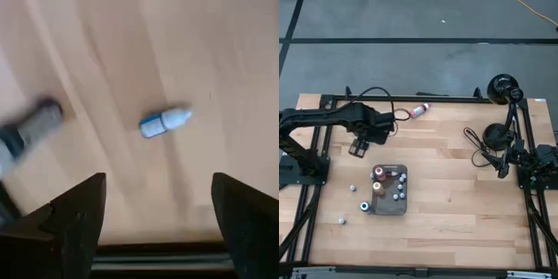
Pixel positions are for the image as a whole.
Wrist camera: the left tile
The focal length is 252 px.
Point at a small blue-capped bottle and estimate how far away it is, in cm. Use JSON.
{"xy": [165, 121], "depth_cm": 22.1}
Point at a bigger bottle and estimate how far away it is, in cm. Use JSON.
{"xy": [15, 141], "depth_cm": 19.4}
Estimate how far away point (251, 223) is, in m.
0.075
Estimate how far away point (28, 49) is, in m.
0.231
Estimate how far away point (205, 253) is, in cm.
29.9
